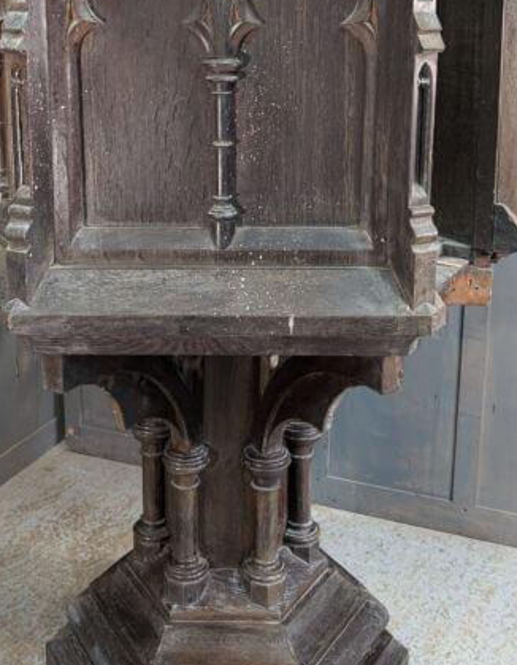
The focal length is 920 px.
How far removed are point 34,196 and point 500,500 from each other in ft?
5.52

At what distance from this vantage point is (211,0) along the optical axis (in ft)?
3.86

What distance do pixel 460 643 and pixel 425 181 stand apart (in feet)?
4.08

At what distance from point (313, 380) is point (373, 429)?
1016mm

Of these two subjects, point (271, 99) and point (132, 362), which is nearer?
point (271, 99)

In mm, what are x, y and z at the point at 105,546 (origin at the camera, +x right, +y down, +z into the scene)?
(-392, 542, 2421)

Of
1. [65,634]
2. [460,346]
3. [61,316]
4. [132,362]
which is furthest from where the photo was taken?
[460,346]

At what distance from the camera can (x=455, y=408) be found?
8.06ft

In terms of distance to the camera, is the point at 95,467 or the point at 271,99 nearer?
the point at 271,99

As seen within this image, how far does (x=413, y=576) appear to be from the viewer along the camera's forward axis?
92.6 inches

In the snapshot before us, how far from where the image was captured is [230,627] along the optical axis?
1.74 meters

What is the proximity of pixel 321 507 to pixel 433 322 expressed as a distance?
1514 mm

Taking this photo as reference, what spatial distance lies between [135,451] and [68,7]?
6.07 ft

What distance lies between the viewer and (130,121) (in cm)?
126

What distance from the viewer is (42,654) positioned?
202 cm

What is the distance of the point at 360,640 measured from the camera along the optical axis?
187cm

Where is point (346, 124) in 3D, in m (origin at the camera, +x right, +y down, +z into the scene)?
(0.12, -0.29, 1.26)

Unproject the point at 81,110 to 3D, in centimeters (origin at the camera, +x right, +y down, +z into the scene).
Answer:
(-24, -31, 125)

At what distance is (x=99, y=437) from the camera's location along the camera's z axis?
2.90 meters

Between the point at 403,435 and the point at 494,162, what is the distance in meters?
1.16

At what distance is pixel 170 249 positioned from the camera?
4.20 ft

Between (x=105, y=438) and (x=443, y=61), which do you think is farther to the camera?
(x=105, y=438)

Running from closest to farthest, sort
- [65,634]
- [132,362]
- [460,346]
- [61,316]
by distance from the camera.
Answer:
1. [61,316]
2. [132,362]
3. [65,634]
4. [460,346]
